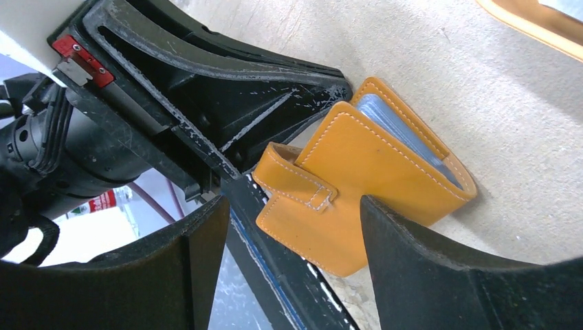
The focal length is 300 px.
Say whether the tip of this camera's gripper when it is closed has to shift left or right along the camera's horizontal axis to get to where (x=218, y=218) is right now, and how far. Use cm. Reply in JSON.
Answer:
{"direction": "left", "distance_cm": 3.2}

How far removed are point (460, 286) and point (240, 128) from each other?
12.5 centimetres

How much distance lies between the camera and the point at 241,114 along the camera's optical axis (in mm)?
156

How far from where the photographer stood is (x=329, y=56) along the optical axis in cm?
18.5

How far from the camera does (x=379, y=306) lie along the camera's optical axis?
0.381 feet

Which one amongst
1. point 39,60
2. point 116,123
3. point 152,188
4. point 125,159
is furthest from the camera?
point 152,188

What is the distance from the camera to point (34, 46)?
0.10m

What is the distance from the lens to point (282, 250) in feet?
0.89

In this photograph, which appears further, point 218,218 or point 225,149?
point 225,149

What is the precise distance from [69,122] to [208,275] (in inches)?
3.93

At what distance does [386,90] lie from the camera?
0.512 ft

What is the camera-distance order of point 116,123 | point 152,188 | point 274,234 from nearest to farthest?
point 116,123 → point 274,234 → point 152,188

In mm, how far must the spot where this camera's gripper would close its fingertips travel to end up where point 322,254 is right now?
46

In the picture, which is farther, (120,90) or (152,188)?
(152,188)

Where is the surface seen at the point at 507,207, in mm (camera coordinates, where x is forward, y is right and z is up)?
(130, 93, -16)

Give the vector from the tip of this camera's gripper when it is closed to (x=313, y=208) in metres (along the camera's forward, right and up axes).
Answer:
(0.007, 0.010, -0.005)

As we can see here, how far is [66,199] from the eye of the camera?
16.2 centimetres

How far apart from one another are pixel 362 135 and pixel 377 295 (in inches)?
2.64

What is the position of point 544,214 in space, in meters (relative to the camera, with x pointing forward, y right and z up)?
(0.121, 0.101, -0.018)

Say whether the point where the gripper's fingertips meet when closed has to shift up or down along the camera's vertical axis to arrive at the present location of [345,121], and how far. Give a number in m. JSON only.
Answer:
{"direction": "up", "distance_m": 0.037}

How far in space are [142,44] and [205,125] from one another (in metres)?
0.05

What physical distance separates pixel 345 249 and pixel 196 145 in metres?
0.10

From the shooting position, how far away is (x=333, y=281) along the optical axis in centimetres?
23.1

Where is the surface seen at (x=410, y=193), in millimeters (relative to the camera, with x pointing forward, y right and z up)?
(136, 52, -11)

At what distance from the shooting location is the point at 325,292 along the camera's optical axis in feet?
0.78

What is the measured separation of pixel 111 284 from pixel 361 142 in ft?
0.35
